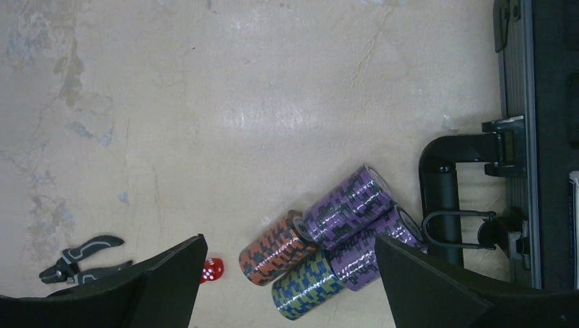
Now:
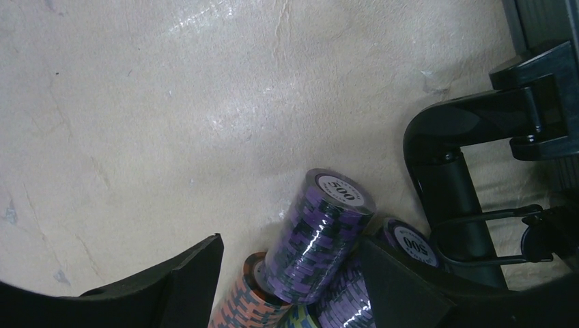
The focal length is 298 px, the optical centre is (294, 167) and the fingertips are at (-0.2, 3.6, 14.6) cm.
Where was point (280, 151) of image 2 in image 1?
[335, 143]
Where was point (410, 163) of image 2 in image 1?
[421, 170]
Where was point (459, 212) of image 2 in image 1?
[445, 207]
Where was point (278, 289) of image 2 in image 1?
[313, 230]
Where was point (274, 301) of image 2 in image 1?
[304, 240]
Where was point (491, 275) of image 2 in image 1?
[455, 255]
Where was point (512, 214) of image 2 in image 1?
[477, 214]
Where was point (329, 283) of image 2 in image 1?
[347, 238]
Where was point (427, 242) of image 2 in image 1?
[417, 226]
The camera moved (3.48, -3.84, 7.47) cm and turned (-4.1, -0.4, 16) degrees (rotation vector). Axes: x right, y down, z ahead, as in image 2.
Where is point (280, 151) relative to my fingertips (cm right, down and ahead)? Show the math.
Match in image 1: (335, 143)
Lens distortion: small
Corrected for the turn = (335, 143) rotated by (4.1, 0.4, -16) degrees = (326, 111)
Disparity in x = 326 - 280 = 46 px
Pixels from centre = 326 - 294 = 32 px
Depth = (focal length * move right - pixels from centre * move ahead) / disparity = (298 * 3.48 - 32 * 7.47) / 46 = (1037.04 - 239.04) / 46 = 798 / 46 = 17.3 cm
Right of the camera = (x - centre x) * depth / focal length = (280 - 294) * 17.3 / 298 = -0.8 cm
Down from the camera = (y - centre y) * depth / focal length = (151 - 167) * 17.3 / 298 = -0.9 cm
Offset = (right, down, depth) - fingertips = (-0.8, -0.9, 17.3) - (-0.2, 3.6, 14.6) = (-0.6, -4.5, 2.7) cm
Between the fingers? no
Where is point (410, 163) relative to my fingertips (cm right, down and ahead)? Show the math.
Match in image 1: (421, 170)
Lens distortion: small
Corrected for the turn = (421, 170) rotated by (4.1, 0.4, -16) degrees = (417, 113)
Disparity in y = 113 - 163 = -50 px
Pixels from centre = 113 - 167 = -54 px
Depth = (focal length * move down - pixels from centre * move ahead) / disparity = (298 * (-3.84) - (-54) * 7.47) / (-50) = (-1144.32 - (-403.38)) / (-50) = -740.94 / (-50) = 14.8 cm
Right of the camera = (x - centre x) * depth / focal length = (410 - 294) * 14.8 / 298 = 5.8 cm
Down from the camera = (y - centre y) * depth / focal length = (163 - 167) * 14.8 / 298 = -0.2 cm
Offset = (right, down, depth) - fingertips = (5.8, -0.2, 14.8) - (-0.2, 3.6, 14.6) = (6.0, -3.8, 0.2) cm
Between the fingers? no
